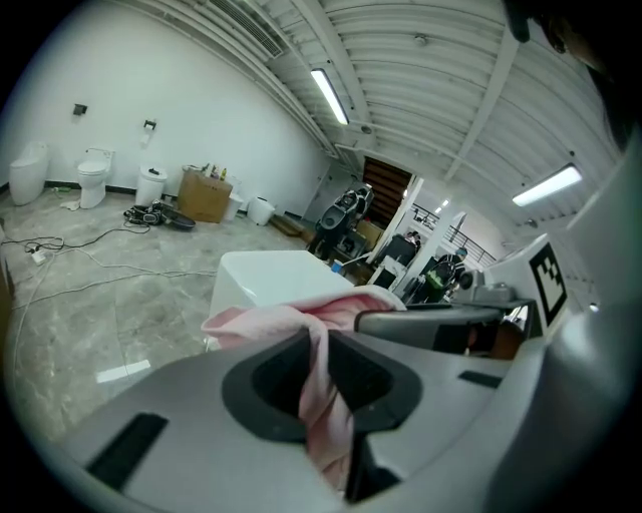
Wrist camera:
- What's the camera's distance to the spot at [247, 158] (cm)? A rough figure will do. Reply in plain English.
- Measured from the camera, the spot at [247, 158] is 253 centimeters away.
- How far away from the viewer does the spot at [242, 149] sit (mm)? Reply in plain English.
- The estimated depth of the spot at [242, 149] from the camera is 2334 millimeters.
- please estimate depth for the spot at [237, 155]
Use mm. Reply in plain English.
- The spot at [237, 155] appears at a camera distance of 2341 millimeters.
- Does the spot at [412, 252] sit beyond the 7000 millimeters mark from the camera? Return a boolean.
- False
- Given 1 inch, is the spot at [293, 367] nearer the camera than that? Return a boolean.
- False
